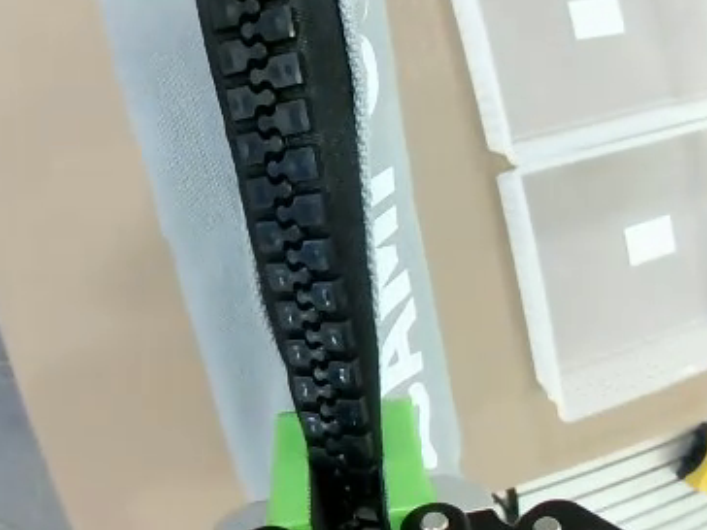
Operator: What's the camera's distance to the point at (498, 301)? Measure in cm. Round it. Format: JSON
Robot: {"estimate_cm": 63}
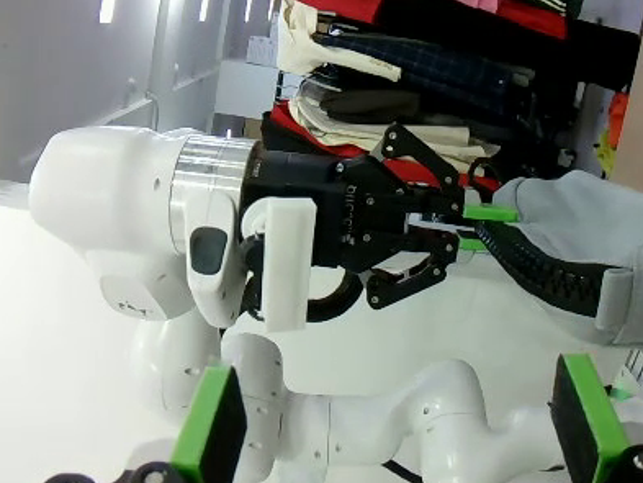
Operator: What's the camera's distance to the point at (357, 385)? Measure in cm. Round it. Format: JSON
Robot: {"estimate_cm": 199}
